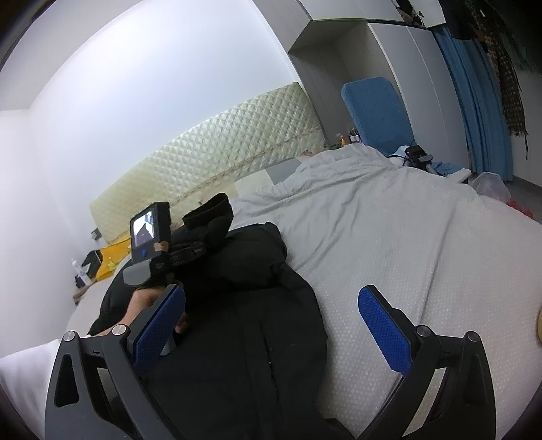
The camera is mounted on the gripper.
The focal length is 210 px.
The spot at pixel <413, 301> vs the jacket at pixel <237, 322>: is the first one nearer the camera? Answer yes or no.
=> yes
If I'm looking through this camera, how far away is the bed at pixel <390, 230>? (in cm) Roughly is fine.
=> 36
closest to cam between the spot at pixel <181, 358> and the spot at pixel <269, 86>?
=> spot at pixel <181, 358>
